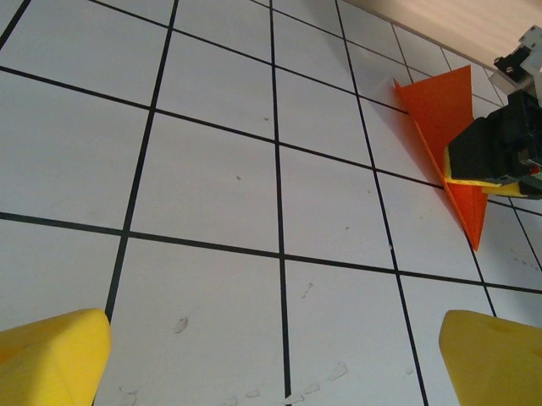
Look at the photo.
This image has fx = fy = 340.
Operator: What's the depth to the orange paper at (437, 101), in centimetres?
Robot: The orange paper at (437, 101) lies at roughly 37.3 centimetres from the camera.
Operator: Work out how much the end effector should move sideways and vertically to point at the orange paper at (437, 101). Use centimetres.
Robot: The planar move that aligns the end effector with the orange paper at (437, 101) is 18.5 centimetres to the right and 1.0 centimetres up.
